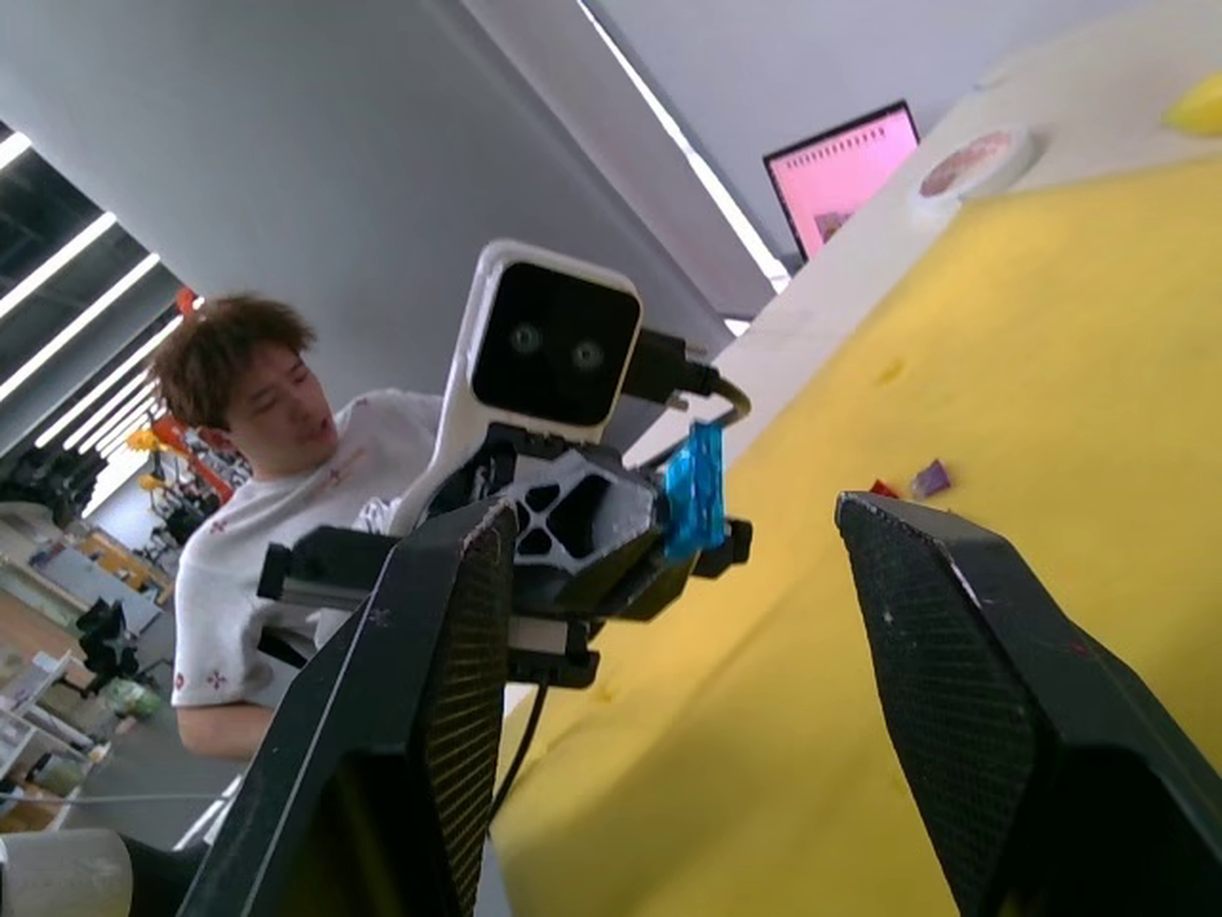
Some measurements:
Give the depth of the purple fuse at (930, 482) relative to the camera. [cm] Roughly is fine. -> 36
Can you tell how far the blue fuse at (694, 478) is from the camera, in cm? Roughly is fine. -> 11
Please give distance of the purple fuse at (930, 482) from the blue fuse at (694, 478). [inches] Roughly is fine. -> 12
